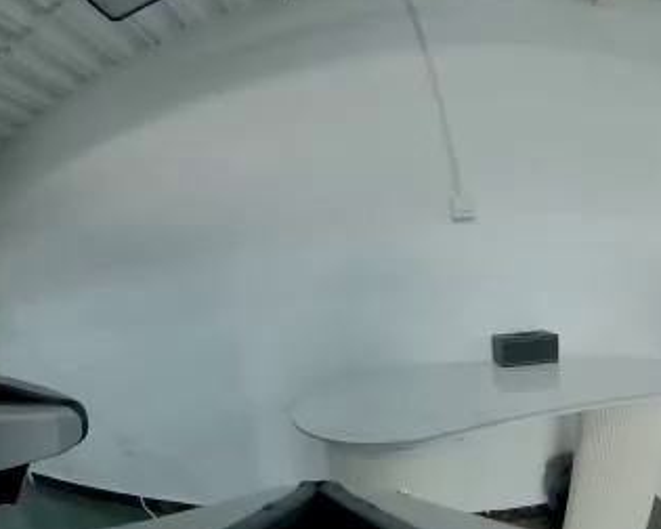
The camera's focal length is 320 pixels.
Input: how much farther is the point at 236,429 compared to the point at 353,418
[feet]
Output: 2ft
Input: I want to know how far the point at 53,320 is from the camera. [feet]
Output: 6ft
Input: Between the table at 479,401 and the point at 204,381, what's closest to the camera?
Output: the table at 479,401
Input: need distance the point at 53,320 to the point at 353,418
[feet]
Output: 8ft
